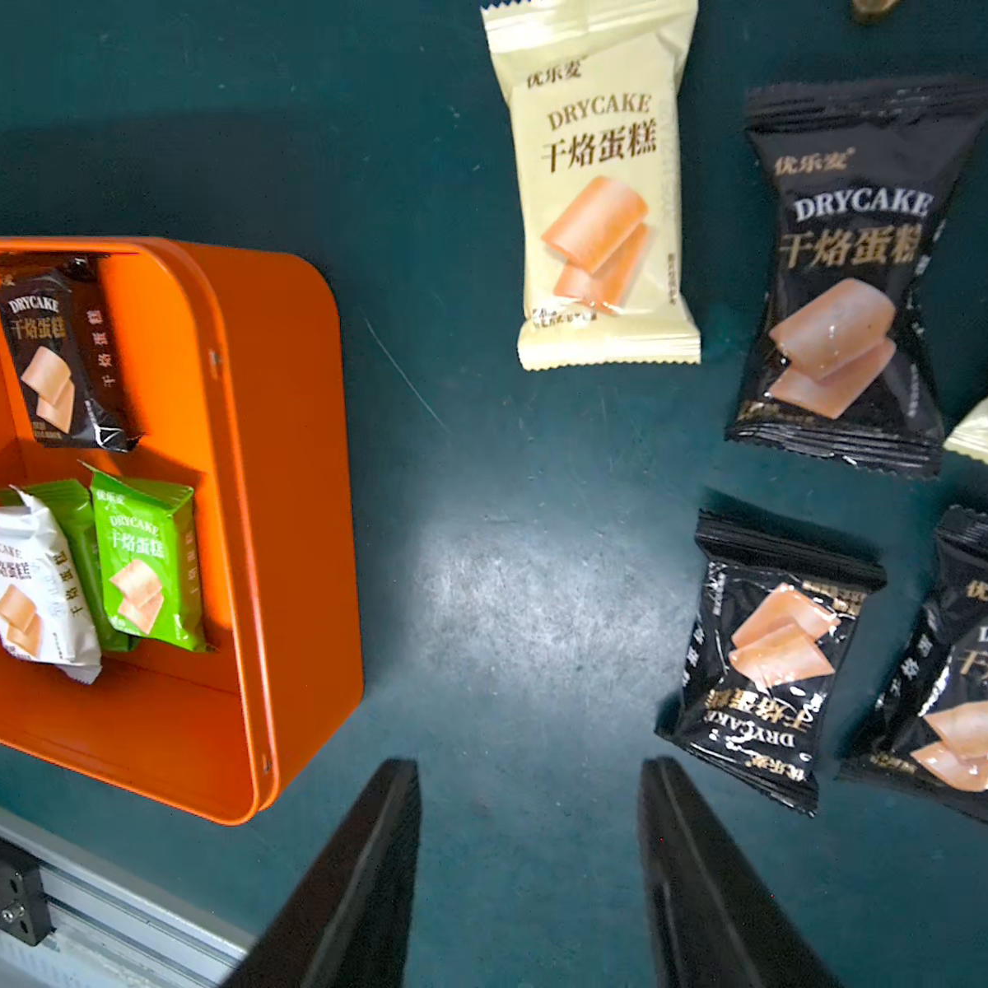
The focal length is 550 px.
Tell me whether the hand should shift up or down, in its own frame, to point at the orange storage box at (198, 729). down
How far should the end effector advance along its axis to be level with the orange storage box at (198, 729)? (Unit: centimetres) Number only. 11.1
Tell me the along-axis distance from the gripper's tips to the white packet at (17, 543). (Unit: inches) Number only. 5.5
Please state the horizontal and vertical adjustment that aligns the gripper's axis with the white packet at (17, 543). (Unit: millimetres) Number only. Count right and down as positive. [-217, 39]
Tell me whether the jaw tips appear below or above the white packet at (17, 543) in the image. below
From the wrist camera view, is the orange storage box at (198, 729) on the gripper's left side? yes
